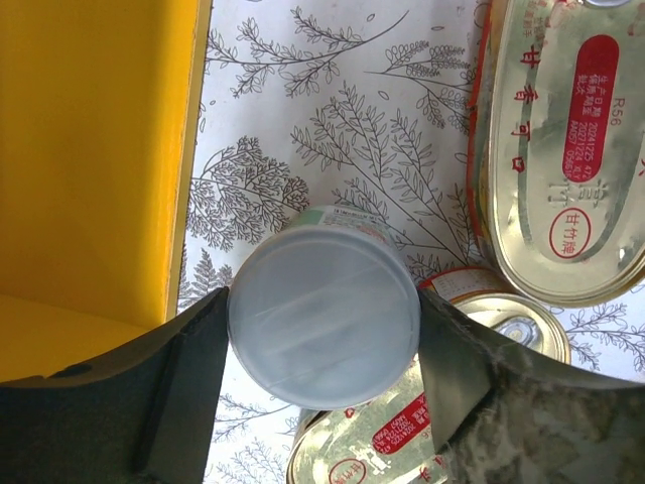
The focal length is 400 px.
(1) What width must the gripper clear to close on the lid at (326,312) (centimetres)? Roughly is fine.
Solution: 6 centimeters
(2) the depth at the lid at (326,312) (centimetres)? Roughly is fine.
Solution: 12 centimeters
